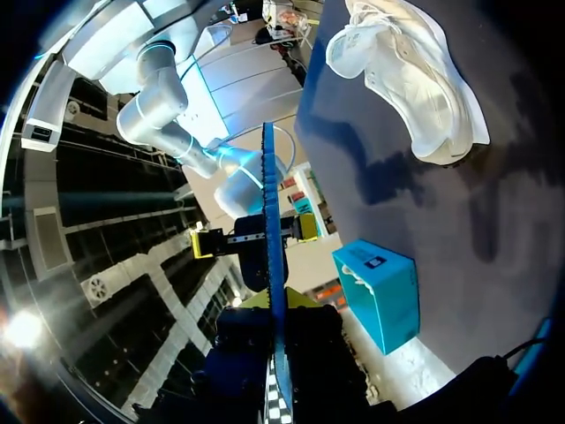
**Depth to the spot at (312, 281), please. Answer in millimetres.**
2722 mm

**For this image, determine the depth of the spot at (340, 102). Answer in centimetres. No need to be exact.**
43 cm

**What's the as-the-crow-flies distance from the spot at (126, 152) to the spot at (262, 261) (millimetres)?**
6720 mm

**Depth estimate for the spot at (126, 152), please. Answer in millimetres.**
4235 mm

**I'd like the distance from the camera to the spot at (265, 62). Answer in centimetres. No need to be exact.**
190 cm

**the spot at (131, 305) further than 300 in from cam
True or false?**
false

